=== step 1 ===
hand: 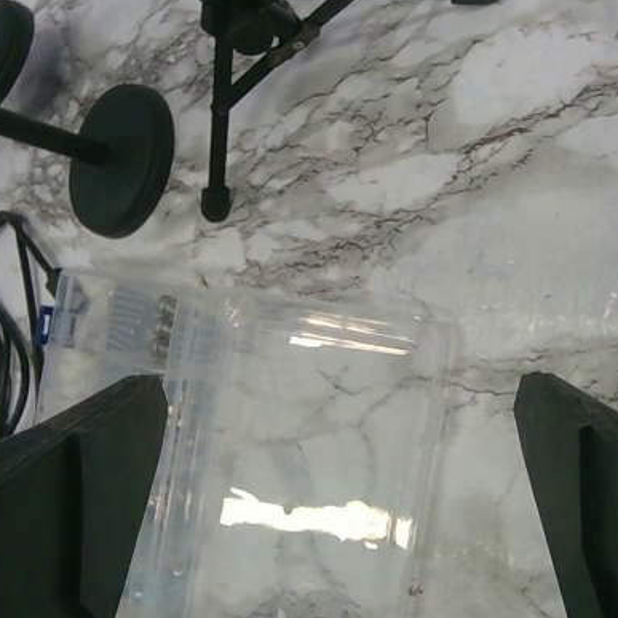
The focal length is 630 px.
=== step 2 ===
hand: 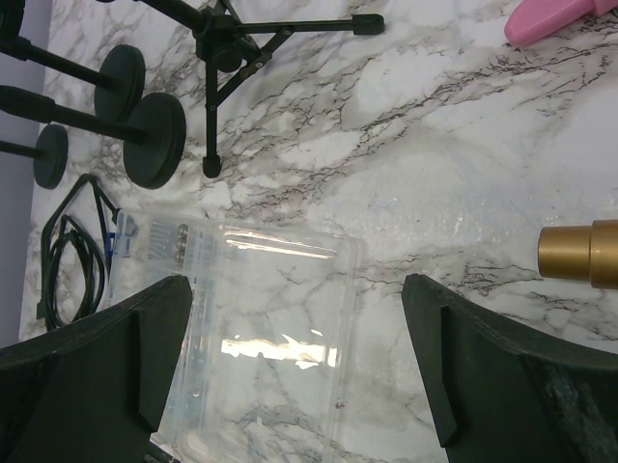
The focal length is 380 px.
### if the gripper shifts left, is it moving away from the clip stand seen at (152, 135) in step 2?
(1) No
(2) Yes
1

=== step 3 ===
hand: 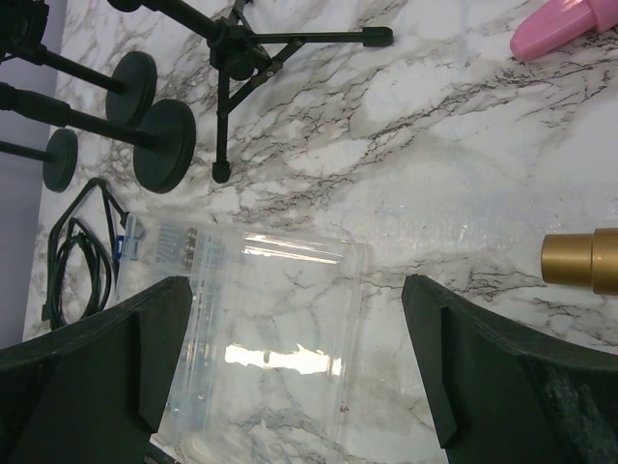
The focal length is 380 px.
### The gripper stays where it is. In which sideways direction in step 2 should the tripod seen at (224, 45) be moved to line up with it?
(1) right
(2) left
1

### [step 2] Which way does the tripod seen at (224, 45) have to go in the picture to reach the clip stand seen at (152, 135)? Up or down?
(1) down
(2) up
1

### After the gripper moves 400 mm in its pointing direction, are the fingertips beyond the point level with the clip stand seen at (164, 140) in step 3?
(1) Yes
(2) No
1

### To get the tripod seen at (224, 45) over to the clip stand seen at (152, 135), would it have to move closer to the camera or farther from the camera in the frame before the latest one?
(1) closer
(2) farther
2

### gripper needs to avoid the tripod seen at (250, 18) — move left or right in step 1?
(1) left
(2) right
2

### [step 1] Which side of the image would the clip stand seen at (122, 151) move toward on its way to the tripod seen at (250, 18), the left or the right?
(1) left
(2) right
2

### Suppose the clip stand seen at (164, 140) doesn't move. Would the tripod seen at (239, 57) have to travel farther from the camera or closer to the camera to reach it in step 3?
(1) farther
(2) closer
1

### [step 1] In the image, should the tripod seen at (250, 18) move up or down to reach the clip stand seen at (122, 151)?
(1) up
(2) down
2

